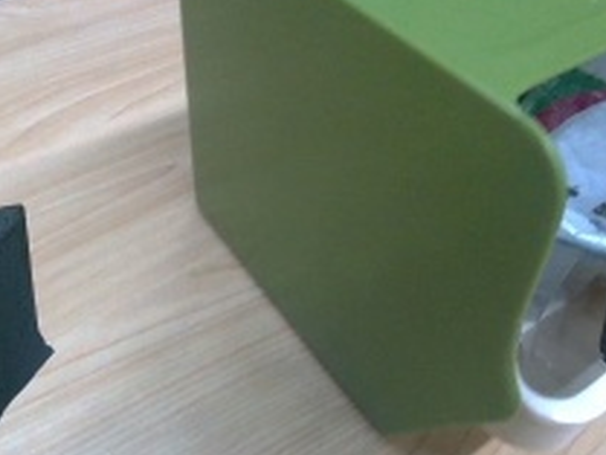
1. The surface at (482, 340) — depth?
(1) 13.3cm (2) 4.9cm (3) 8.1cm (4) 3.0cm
1
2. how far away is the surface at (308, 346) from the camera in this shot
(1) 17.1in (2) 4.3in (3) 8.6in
3
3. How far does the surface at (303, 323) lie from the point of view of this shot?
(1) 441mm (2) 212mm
2
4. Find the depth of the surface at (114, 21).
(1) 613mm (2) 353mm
2
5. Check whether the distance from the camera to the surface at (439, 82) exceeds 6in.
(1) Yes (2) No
2
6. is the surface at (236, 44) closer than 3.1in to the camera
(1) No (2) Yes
1
